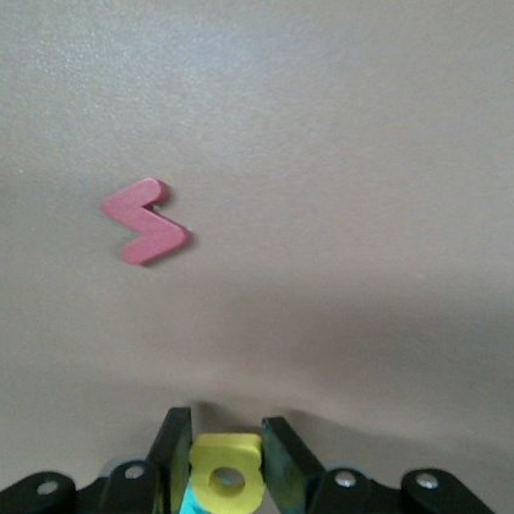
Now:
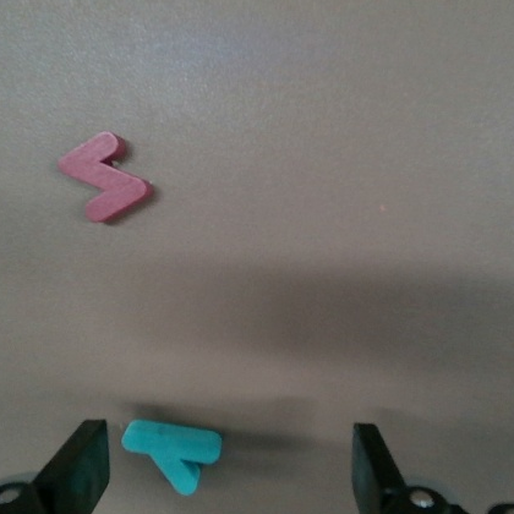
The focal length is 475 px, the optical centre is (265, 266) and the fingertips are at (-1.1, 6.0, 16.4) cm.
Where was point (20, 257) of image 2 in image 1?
[56, 289]
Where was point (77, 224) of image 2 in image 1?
[114, 263]
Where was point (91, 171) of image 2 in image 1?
[132, 215]
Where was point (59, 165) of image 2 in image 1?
[102, 206]
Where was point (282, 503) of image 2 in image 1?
out of view
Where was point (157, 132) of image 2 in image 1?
[200, 181]
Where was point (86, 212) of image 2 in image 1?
[123, 254]
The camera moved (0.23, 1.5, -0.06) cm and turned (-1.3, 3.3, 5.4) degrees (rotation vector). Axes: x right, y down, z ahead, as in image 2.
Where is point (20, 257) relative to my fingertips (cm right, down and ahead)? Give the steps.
In image 1: (56, 289)
Lens distortion: small
Corrected for the turn = (56, 289) rotated by (1.3, -3.3, -5.4) degrees = (26, 300)
Disparity in y = 300 - 257 = 43 px
Pixels from centre = 300 - 266 = 34 px
Depth = (focal length * move down - pixels from centre * move ahead) / disparity = (475 * 1.5 - 34 * (-0.06)) / 43 = (712.5 - (-2.04)) / 43 = 714.54 / 43 = 16.6 cm
Right of the camera = (x - centre x) * depth / focal length = (20 - 265) * 16.6 / 475 = -8.6 cm
Down from the camera = (y - centre y) * depth / focal length = (257 - 266) * 16.6 / 475 = -0.3 cm
From the fingertips = (right, down, depth) - fingertips = (-8.6, -0.3, 16.6) - (-1.1, 6.0, 16.4) = (-7.5, -6.3, 0.2) cm
If I closed now, would that point be between the fingertips? no
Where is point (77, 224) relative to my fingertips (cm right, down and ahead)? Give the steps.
In image 1: (114, 263)
Lens distortion: small
Corrected for the turn = (114, 263) rotated by (1.3, -3.3, -5.4) degrees = (83, 268)
Disparity in y = 268 - 224 = 44 px
Pixels from centre = 268 - 266 = 2 px
Depth = (focal length * move down - pixels from centre * move ahead) / disparity = (475 * 1.5 - 2 * (-0.06)) / 44 = (712.5 - (-0.12)) / 44 = 712.62 / 44 = 16.2 cm
Right of the camera = (x - centre x) * depth / focal length = (77 - 265) * 16.2 / 475 = -6.4 cm
Down from the camera = (y - centre y) * depth / focal length = (224 - 266) * 16.2 / 475 = -1.4 cm
From the fingertips = (right, down, depth) - fingertips = (-6.4, -1.4, 16.2) - (-1.1, 6.0, 16.4) = (-5.3, -7.4, -0.2) cm
If I closed now, would that point be between the fingertips? no
